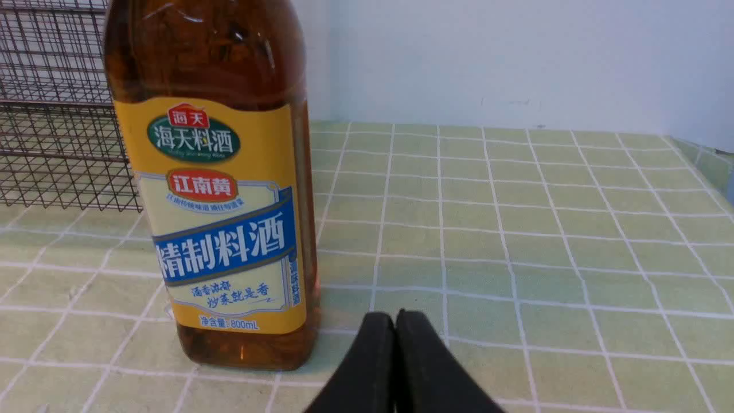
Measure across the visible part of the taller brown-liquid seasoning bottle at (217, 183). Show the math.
Physical span ≈ 7.7 cm
Edge pixels: (138, 188), (310, 178)
Span in the image = √((310 - 138)² + (188 - 178)²) = 172 px
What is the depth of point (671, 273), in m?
0.377
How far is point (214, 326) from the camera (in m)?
0.281
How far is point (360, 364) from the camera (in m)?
0.090
